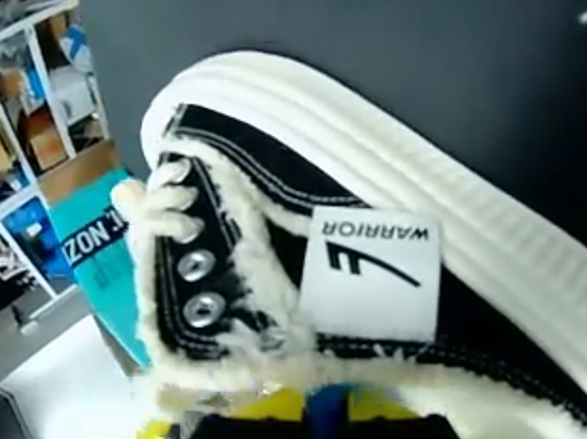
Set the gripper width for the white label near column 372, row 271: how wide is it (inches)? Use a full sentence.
A grasp on the white label near column 372, row 271 requires a jaw opening of about 1.4 in.
